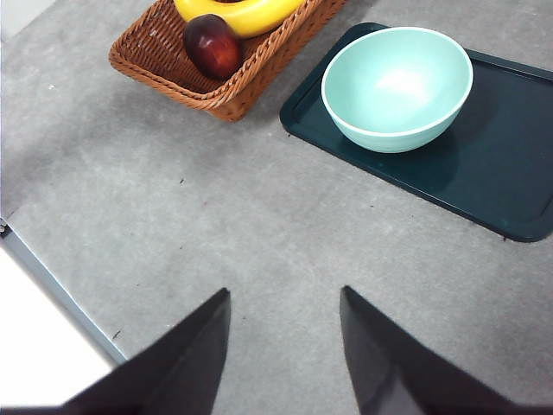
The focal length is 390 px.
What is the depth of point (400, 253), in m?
0.313
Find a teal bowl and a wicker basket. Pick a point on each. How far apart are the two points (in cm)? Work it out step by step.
Teal bowl: pixel (397, 86), depth ≈ 37.3 cm
Wicker basket: pixel (163, 66), depth ≈ 48.0 cm
Gap in the image plane ≈ 26.2 cm
Depth gap = 48.0 - 37.3 = 10.7 cm
Distance = √(gap in the image plane² + depth gap²) = √(26.2² + 10.7²) = 28.3 cm
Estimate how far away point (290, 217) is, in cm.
35.4
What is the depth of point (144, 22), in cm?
45.5
